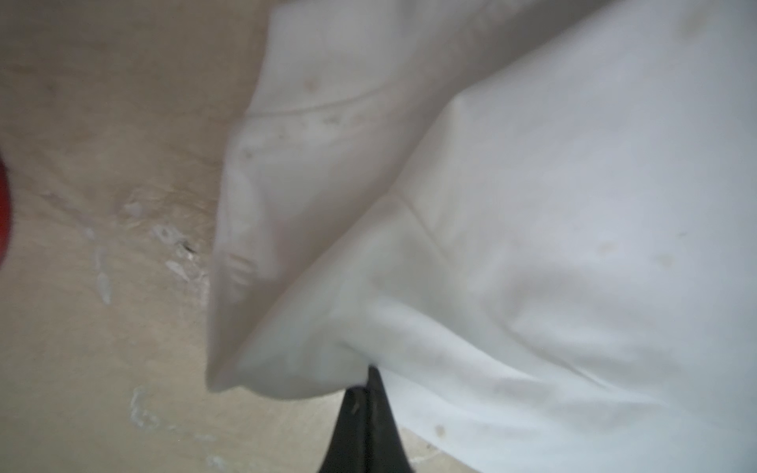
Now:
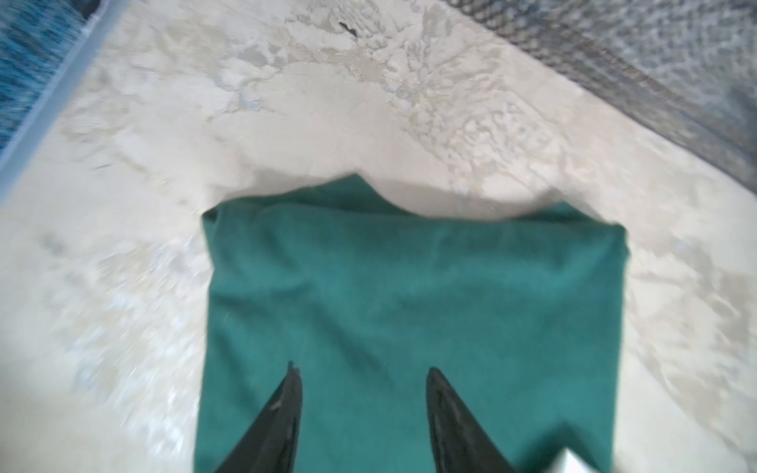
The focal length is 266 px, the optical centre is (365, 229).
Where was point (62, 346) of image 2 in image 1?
out of view
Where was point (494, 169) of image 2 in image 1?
out of view
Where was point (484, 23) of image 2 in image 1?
out of view
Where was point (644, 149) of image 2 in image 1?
out of view
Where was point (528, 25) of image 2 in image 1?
out of view
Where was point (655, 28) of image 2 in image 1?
out of view
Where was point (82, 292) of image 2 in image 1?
out of view
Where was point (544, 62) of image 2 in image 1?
out of view
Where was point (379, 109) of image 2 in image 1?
out of view
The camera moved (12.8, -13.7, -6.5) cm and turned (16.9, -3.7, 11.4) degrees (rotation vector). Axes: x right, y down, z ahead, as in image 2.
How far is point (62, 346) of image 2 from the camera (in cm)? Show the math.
Same point in image 1: out of view, so can't triangulate
Estimated depth: about 15.5 cm
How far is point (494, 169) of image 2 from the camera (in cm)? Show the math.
Same point in image 1: out of view, so can't triangulate
Estimated depth: about 18.4 cm
